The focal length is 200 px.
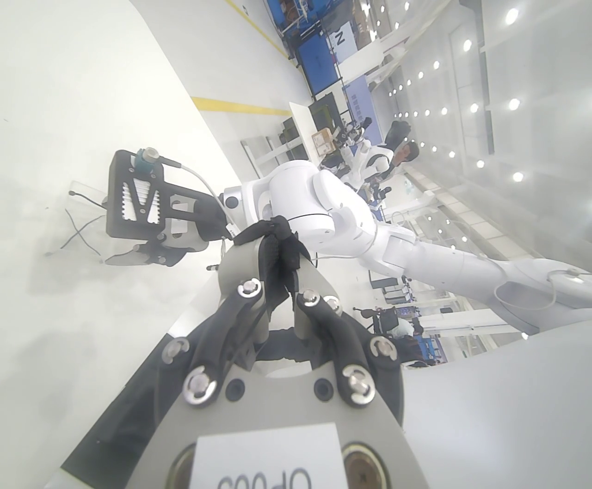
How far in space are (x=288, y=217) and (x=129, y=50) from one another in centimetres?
52.7

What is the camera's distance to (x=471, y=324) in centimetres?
506.0

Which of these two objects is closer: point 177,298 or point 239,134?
point 177,298

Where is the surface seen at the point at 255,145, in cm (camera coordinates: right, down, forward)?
(-32.5, -106.8, 226.2)

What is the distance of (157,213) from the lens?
0.169m

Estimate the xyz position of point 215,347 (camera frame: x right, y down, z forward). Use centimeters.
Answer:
(-2.3, 3.5, 6.9)

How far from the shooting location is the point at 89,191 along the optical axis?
30.4cm

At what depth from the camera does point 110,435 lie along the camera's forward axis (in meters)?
0.254

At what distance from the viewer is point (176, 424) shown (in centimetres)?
5.4

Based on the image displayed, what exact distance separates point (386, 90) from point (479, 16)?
194.8 cm

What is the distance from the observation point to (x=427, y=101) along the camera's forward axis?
5421 mm

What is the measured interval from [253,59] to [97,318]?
373.1cm

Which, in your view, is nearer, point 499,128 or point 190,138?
point 190,138

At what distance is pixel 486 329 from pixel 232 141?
22.666ft

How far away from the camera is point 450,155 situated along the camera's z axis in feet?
17.778

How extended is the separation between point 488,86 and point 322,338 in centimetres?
645.6

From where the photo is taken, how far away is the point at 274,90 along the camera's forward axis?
3.318 meters

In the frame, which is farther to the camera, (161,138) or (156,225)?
(161,138)

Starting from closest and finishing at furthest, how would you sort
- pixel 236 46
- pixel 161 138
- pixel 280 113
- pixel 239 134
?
pixel 161 138, pixel 239 134, pixel 236 46, pixel 280 113

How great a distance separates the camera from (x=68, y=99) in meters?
0.311

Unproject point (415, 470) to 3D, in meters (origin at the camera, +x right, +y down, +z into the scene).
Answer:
(0.030, 0.051, 0.047)

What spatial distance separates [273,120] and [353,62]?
382.8cm

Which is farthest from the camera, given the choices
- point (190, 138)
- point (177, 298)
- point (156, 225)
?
point (190, 138)
